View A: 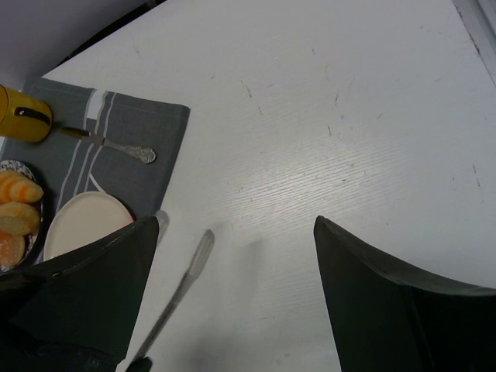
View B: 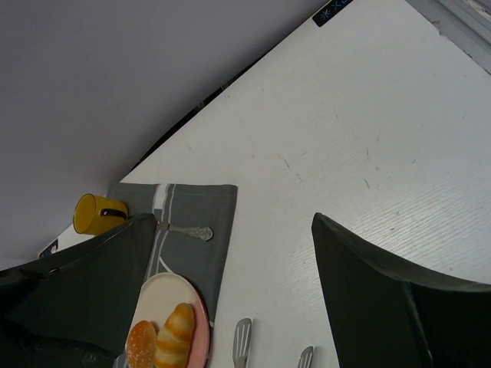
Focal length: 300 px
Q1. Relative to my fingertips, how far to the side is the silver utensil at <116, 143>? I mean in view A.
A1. 22.3 cm to the left

